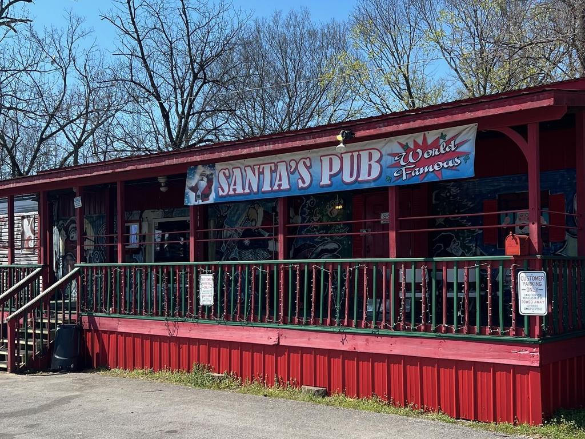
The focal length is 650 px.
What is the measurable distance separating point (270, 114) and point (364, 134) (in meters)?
20.0

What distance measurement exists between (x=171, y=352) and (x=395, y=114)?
204 inches

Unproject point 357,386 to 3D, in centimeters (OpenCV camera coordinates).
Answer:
(81, 207, 801)

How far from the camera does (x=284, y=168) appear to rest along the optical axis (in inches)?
356

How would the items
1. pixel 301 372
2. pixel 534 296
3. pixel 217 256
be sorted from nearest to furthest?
pixel 534 296 < pixel 301 372 < pixel 217 256

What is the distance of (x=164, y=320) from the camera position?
10.2 m

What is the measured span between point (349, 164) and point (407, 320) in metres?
2.25

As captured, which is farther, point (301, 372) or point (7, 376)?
point (7, 376)

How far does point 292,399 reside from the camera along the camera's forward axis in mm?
8234

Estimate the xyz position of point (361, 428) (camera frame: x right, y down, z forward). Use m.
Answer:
(0.73, 2.21, 6.80)

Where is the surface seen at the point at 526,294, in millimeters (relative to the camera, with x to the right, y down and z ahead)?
(2403, 772, 6625)

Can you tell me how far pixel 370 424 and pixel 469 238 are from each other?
3.77 metres

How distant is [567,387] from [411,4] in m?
22.0

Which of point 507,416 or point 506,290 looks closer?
point 507,416

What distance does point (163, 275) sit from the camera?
1101 centimetres

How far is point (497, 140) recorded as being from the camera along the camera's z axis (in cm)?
923

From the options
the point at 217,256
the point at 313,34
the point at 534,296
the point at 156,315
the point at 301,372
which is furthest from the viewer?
the point at 313,34

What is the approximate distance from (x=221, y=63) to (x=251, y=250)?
58.1 feet

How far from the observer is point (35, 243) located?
15.9 meters

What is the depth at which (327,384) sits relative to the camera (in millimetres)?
8312

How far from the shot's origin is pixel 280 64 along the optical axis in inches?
1118

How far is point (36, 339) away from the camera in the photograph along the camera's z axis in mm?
11398

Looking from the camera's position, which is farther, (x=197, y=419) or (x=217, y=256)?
(x=217, y=256)
